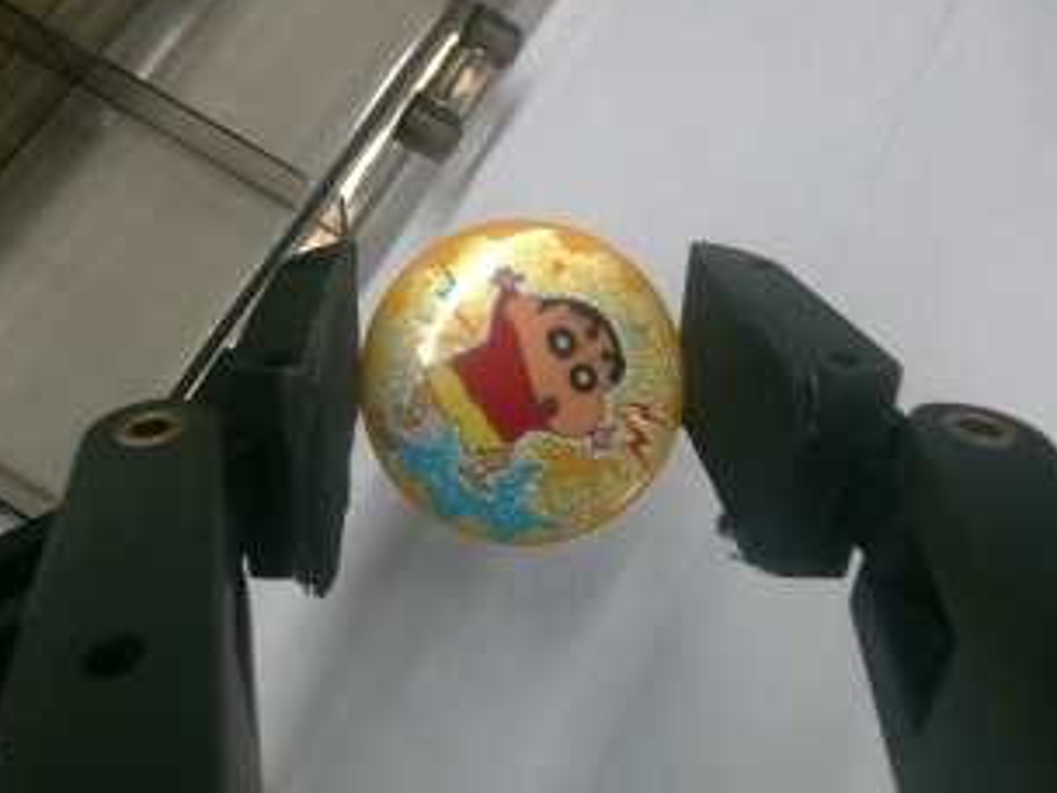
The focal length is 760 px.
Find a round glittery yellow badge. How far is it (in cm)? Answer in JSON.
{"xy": [519, 366], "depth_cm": 9.3}
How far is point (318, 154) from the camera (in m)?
0.161
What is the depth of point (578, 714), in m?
0.136
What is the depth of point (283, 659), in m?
0.135
